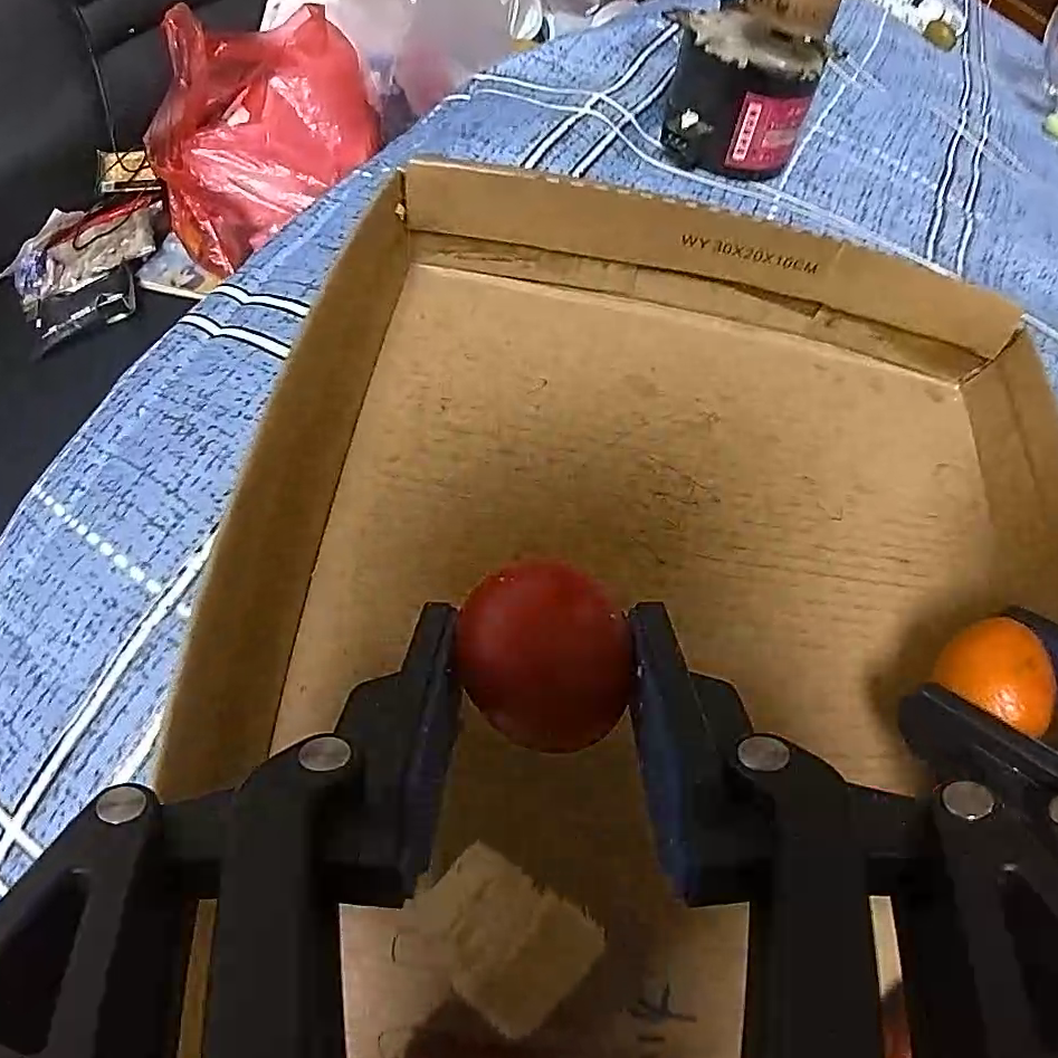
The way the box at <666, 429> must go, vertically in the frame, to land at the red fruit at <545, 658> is down.
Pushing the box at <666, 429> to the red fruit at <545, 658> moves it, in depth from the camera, closer
